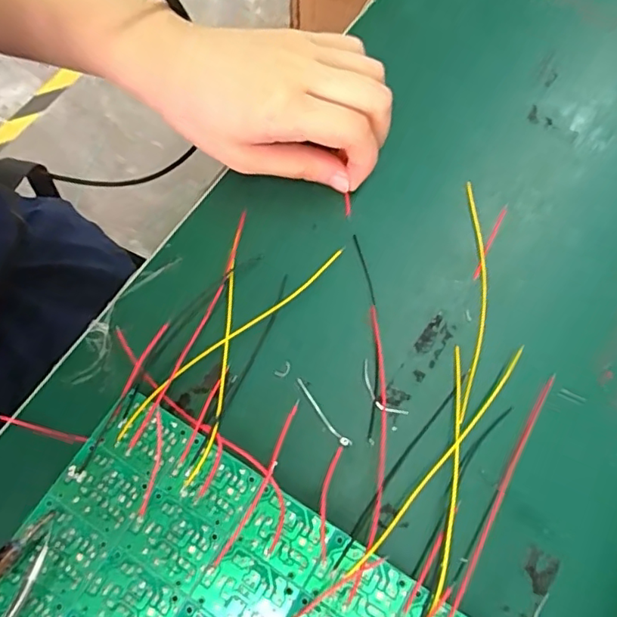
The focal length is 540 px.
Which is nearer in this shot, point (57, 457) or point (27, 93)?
point (57, 457)

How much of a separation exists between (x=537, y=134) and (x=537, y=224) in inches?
2.19

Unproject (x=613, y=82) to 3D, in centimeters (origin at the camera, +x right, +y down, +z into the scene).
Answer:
(17.4, -12.9, 31.1)

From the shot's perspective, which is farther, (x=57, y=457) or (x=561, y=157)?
(x=561, y=157)

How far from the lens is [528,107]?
0.304 m

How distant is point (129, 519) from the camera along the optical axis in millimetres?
216

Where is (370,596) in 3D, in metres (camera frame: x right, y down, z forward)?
(0.024, 0.109, 0.207)

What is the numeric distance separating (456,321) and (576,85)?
164 mm

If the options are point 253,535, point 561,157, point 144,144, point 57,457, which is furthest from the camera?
point 144,144

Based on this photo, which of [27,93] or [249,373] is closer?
[249,373]

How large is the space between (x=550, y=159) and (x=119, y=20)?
231 mm

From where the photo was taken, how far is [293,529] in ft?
0.706

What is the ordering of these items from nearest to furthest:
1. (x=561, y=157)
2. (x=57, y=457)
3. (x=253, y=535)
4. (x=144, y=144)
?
(x=253, y=535) → (x=57, y=457) → (x=561, y=157) → (x=144, y=144)

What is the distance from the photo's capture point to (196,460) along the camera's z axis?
0.734 feet

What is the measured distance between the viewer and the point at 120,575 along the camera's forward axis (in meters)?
0.209

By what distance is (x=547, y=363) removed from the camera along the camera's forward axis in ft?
0.825

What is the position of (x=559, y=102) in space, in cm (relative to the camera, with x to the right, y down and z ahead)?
(14.1, -11.5, 30.5)

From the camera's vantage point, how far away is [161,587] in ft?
0.682

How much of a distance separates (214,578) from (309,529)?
40mm

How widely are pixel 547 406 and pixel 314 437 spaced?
0.106 metres

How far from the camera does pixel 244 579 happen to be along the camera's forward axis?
20.9 centimetres

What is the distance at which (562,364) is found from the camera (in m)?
0.251

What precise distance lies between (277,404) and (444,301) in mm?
93
